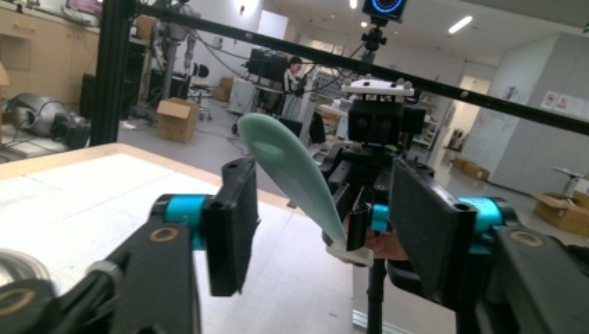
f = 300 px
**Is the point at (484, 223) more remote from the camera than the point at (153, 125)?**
No.

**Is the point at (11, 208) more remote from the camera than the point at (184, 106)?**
No.

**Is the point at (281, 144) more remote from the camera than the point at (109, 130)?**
No.

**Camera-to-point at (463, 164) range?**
~5.44 m.

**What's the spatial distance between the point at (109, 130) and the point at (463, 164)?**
~5.67 m.

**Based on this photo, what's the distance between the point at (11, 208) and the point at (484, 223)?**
~0.50 m.

